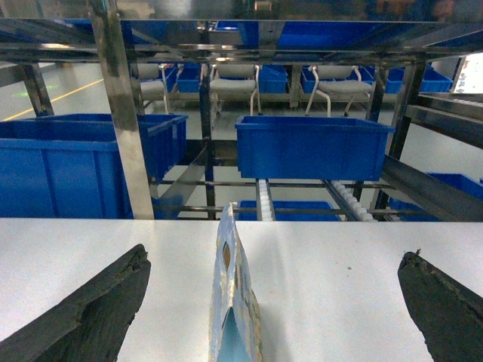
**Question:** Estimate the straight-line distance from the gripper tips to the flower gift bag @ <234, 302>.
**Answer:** ~0.129 meters.

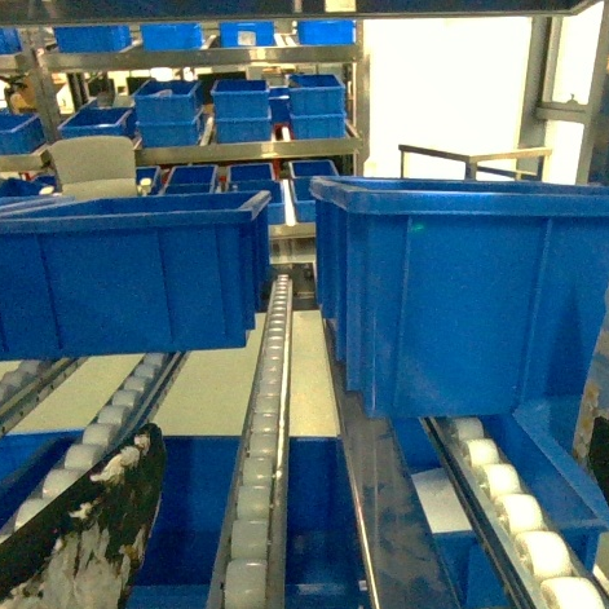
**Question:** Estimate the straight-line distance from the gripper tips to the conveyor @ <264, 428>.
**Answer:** ~0.371 meters.

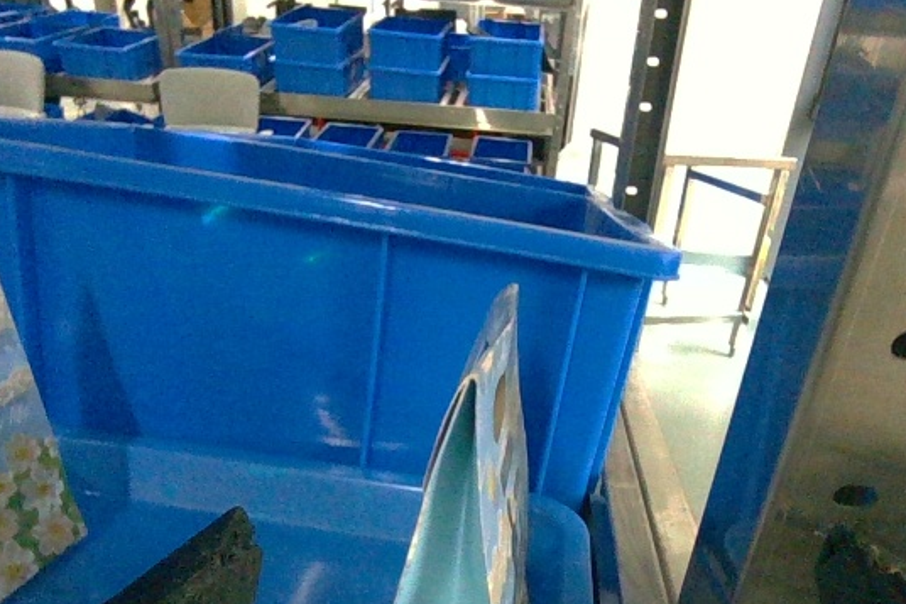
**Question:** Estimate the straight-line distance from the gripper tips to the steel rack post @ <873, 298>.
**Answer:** ~0.124 meters.

